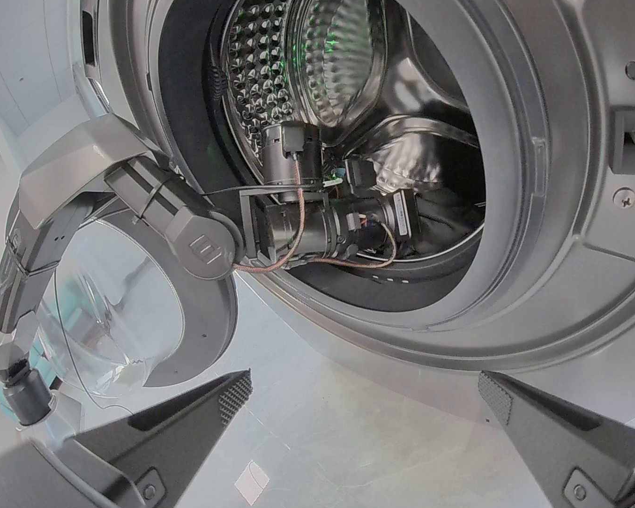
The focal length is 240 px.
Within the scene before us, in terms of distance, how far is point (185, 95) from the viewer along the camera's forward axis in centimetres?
19.9

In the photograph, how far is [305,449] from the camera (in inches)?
17.55

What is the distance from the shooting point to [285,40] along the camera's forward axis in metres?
0.36

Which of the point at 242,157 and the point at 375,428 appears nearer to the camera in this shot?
the point at 242,157

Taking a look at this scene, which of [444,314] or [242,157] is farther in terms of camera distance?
[242,157]

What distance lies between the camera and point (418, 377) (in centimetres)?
27.3

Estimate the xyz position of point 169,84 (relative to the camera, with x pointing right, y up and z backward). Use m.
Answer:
(-0.135, 0.145, -0.173)

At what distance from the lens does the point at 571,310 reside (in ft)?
0.26

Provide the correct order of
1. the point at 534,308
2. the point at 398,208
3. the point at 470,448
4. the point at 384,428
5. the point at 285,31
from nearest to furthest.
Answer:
the point at 534,308, the point at 398,208, the point at 470,448, the point at 285,31, the point at 384,428

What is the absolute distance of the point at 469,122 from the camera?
276 millimetres

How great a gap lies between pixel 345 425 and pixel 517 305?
0.48m

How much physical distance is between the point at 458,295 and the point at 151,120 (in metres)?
0.36

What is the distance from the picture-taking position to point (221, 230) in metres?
0.19

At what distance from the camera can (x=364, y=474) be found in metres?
0.35

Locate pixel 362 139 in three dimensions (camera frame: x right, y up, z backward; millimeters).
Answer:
(80, 219, -432)

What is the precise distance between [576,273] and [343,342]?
30.8 centimetres

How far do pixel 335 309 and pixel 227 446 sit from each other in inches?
23.17

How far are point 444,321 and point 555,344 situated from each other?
77 millimetres

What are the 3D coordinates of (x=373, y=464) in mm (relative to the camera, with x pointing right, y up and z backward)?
(88, -393, -356)

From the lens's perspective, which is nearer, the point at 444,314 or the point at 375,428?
the point at 444,314

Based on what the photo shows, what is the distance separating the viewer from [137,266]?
0.31 metres

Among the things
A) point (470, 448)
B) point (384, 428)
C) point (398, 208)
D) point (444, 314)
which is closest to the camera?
point (444, 314)

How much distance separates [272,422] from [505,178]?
0.67 meters
